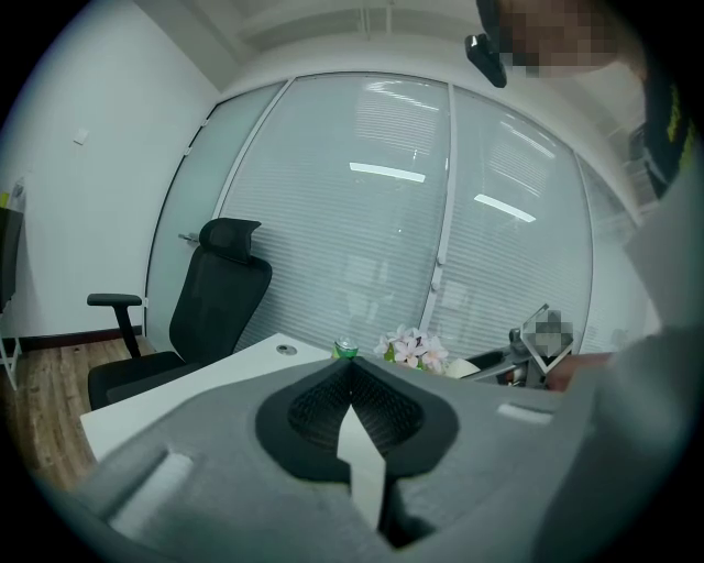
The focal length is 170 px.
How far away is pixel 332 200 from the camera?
0.66 meters

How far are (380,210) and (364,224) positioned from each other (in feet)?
0.28

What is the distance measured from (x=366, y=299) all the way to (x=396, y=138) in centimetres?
76.2

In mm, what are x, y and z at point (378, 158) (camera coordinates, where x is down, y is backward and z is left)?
(-534, -642, -123)

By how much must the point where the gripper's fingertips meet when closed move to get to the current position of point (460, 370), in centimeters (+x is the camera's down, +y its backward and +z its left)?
(10.0, -11.8, -17.4)

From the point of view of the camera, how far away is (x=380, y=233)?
2.076 feet

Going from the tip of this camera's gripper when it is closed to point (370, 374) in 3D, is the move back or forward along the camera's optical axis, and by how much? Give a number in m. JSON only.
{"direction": "back", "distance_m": 0.024}

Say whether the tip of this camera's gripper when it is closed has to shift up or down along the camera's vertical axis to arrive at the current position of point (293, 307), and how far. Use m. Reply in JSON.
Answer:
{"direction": "down", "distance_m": 0.068}

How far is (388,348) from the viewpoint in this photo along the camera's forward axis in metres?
0.38

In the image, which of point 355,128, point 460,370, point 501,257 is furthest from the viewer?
point 355,128

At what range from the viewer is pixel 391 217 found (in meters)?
0.63

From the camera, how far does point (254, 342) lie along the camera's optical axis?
26.87 inches

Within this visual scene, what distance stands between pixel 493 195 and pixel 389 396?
0.90m

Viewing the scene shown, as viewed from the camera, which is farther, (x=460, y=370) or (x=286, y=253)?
(x=286, y=253)

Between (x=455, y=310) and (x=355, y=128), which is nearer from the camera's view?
(x=455, y=310)

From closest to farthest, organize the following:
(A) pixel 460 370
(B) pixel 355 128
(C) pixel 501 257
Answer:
(A) pixel 460 370 → (C) pixel 501 257 → (B) pixel 355 128

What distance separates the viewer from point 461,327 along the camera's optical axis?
56.8cm

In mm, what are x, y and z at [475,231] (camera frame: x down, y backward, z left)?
(-193, -574, -508)

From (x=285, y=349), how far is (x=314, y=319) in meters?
0.18

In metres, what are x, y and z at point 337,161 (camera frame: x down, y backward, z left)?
(-0.539, -0.667, 0.065)

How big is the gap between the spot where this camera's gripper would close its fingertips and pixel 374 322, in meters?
0.53

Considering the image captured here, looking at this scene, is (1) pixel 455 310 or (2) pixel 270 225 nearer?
(1) pixel 455 310

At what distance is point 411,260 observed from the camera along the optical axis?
0.61 metres

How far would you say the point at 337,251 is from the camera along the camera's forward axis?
65.4cm

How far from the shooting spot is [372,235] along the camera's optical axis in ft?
2.09

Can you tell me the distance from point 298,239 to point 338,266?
8.34 inches

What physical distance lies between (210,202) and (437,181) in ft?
3.98
